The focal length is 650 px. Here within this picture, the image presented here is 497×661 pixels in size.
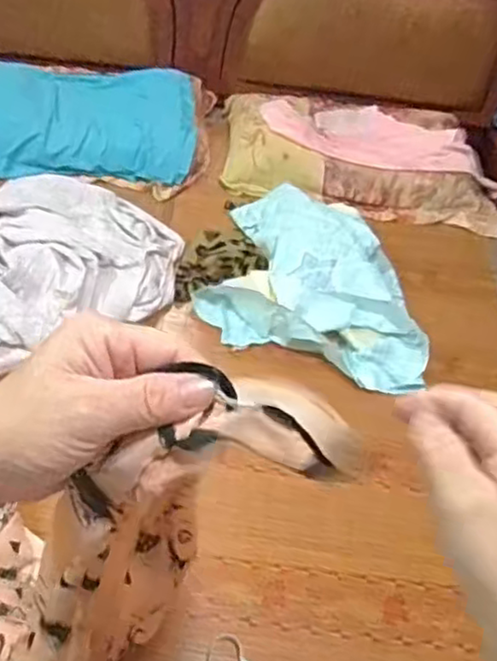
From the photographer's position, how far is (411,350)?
1429 mm

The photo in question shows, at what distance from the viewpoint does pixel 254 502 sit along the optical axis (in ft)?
3.862

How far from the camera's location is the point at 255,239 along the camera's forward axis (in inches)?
64.76

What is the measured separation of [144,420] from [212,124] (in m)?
1.856

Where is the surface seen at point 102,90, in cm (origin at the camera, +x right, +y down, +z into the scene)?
(-41.6, -65.0, 185.7)

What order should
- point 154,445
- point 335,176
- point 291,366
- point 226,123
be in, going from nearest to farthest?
point 154,445 < point 291,366 < point 335,176 < point 226,123

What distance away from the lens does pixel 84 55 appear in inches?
82.69

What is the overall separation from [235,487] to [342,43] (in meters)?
1.480

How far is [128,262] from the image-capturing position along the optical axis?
147.0 cm

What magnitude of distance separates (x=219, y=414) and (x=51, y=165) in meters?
1.660

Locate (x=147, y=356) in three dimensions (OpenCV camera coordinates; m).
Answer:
(-0.047, 0.013, 0.291)

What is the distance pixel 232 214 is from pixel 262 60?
0.635m

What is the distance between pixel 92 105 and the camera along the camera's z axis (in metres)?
1.834

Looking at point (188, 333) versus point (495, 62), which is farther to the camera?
point (495, 62)

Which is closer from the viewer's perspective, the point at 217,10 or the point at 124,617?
the point at 124,617

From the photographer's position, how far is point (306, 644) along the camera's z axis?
999 mm

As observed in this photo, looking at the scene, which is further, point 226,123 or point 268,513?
point 226,123

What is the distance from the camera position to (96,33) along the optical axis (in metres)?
2.037

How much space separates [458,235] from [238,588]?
1.121 m

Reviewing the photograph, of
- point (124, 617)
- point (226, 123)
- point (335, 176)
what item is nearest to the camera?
point (124, 617)

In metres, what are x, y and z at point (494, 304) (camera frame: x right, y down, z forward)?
(0.557, -0.048, 1.628)

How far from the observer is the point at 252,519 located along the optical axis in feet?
3.792

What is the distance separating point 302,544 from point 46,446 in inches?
37.46
